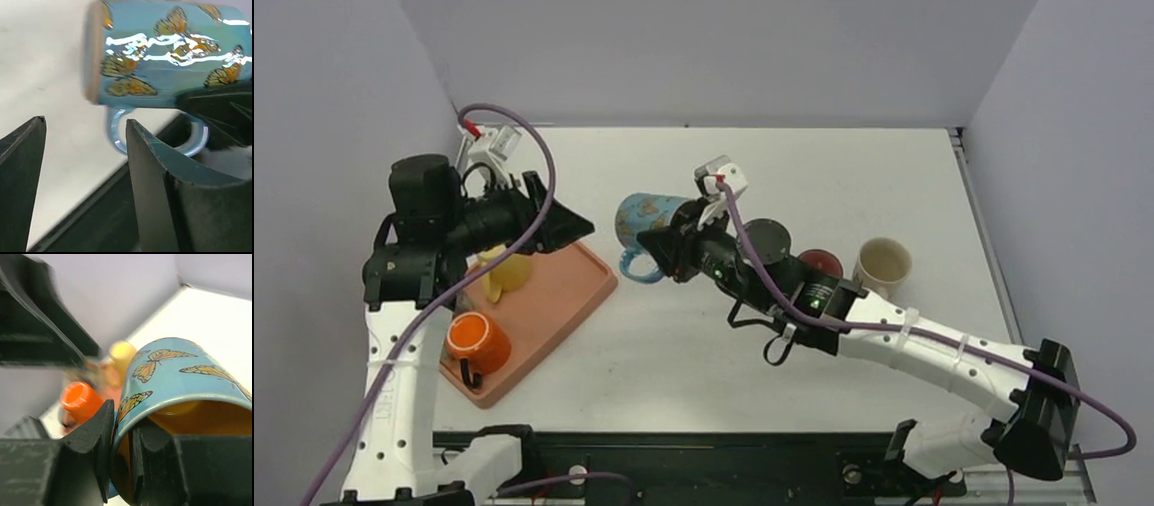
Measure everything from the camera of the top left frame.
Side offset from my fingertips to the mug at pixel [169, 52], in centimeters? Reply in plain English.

Compared with the fingertips, the mug at pixel [169, 52] sits off to the side by 5.5 centimeters to the right.

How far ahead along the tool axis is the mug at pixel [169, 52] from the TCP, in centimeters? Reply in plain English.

The mug at pixel [169, 52] lies ahead of the gripper tips, along the gripper axis, by 5.3 centimeters.

